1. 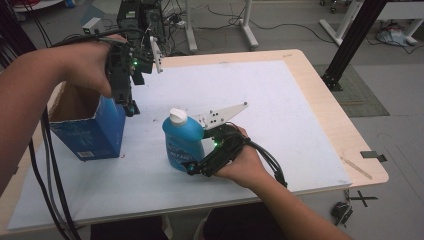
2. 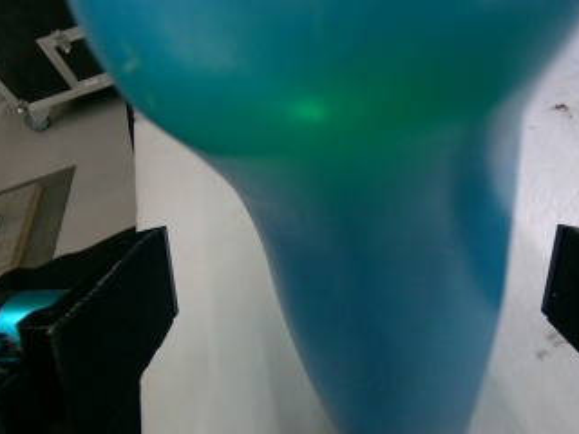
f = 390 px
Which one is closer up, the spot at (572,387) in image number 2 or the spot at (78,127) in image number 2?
the spot at (572,387) in image number 2
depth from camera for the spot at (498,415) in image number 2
12.9cm
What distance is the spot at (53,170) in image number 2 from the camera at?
195.8cm
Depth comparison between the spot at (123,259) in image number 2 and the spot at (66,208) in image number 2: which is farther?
the spot at (66,208) in image number 2
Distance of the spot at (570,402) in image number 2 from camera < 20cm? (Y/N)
Y
